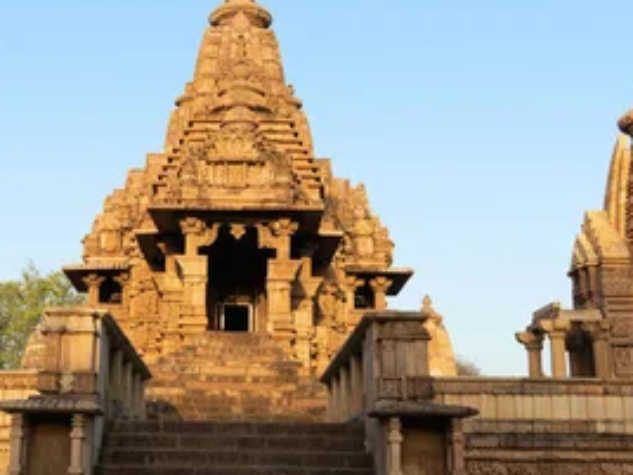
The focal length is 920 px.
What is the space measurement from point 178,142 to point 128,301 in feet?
17.0

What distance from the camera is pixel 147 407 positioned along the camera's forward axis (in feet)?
54.7

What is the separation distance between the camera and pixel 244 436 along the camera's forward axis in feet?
40.3

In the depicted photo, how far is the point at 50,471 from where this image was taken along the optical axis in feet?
33.7

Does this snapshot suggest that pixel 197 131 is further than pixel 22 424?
Yes

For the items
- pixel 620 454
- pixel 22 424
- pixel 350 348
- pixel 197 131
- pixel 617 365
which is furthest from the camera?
pixel 197 131

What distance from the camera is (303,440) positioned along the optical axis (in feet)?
40.4

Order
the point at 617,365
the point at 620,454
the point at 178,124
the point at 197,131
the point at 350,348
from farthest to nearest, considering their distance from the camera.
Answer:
the point at 178,124
the point at 197,131
the point at 617,365
the point at 620,454
the point at 350,348

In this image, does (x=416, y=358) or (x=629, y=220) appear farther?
(x=629, y=220)

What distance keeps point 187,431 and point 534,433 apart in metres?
6.68

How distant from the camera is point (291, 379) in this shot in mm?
18715

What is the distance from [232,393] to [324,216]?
24.8 feet

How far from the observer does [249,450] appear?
11926mm

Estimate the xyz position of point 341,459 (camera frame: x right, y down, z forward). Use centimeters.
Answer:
(29, 280, 1175)

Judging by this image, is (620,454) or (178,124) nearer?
(620,454)

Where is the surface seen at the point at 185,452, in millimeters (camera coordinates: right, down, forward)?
(-1682, 2741, 11663)

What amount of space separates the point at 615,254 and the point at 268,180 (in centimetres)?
805

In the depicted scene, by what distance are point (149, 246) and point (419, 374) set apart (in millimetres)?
14019

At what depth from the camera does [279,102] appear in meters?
30.9

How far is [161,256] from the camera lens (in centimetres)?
2435

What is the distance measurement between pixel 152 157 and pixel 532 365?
46.6 ft

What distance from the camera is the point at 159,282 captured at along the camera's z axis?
2467cm

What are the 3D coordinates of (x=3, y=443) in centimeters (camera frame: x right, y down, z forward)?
(-539, 355, 1544)
